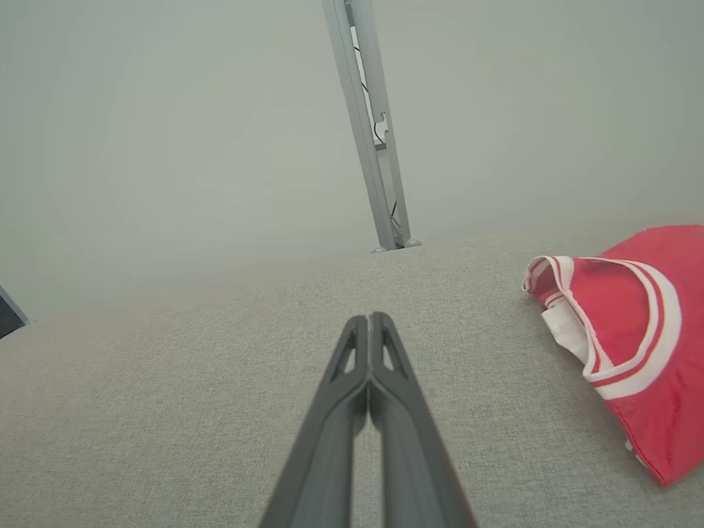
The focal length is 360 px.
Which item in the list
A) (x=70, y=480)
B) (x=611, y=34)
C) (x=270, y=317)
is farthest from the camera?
(x=611, y=34)

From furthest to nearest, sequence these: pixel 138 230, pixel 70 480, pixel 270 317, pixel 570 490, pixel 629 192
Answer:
pixel 138 230
pixel 629 192
pixel 270 317
pixel 70 480
pixel 570 490

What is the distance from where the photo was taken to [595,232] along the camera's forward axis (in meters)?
0.412

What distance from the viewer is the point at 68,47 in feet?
2.237

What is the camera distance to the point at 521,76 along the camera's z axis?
0.642 meters

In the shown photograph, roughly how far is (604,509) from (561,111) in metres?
0.677

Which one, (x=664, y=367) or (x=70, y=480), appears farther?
(x=70, y=480)

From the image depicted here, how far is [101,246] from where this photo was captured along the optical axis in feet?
2.826

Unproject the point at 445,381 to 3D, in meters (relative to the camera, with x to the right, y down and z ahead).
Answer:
(0.070, 0.089, 0.265)

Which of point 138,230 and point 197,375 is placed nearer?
point 197,375

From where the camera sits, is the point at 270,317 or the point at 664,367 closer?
the point at 664,367

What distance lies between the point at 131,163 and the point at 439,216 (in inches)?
25.57

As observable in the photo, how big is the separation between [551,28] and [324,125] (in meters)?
0.417

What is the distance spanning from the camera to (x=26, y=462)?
0.997ft

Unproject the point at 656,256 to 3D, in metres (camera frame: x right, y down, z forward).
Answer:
(0.225, -0.006, 0.256)

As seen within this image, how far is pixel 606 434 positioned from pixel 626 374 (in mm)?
43

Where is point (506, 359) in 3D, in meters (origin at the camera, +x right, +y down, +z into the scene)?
(0.119, 0.074, 0.269)

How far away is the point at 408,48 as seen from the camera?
64.9 centimetres

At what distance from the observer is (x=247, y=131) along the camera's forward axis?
0.728 meters

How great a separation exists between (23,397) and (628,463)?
1.885ft

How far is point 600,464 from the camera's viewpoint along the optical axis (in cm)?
19.0

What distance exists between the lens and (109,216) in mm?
826

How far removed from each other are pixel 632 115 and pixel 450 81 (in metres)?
0.334
